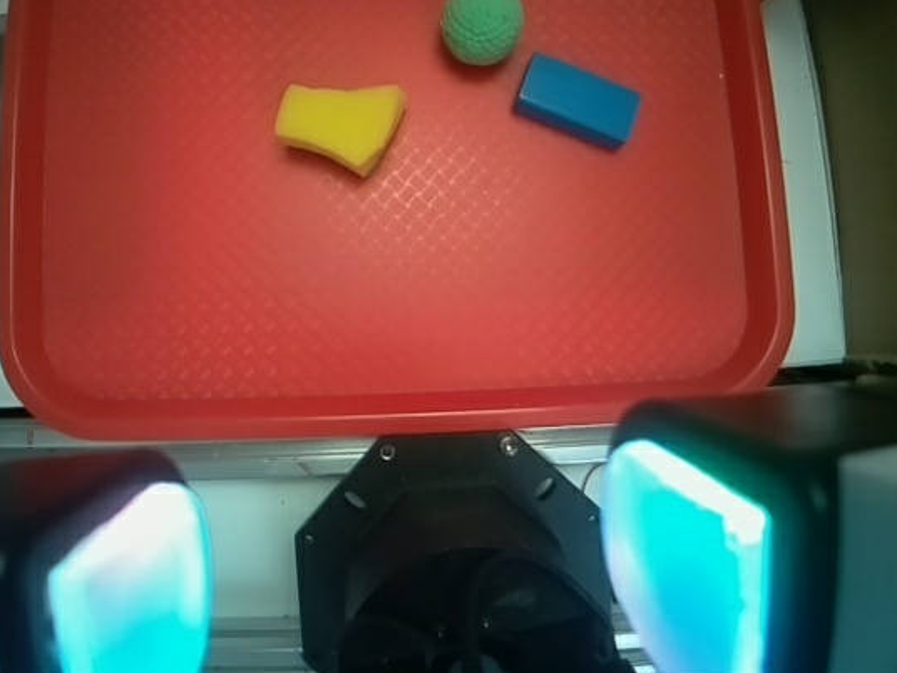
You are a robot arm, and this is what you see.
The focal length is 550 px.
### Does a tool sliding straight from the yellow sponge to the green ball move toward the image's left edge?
no

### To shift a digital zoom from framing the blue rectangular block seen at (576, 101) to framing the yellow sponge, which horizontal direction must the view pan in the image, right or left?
left

